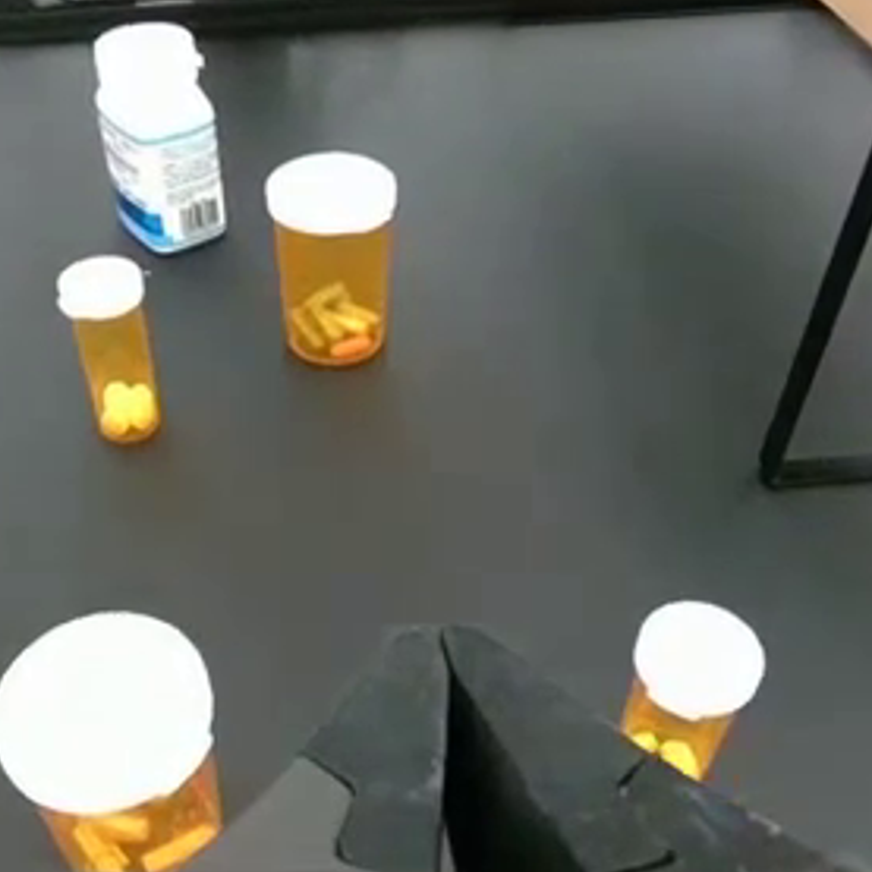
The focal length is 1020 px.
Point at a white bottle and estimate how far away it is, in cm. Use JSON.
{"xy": [158, 124], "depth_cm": 40.8}
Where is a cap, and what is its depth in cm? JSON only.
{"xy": [102, 694], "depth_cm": 21.7}
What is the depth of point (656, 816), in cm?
6.4
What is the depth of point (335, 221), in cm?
34.8
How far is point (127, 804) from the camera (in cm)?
20.2
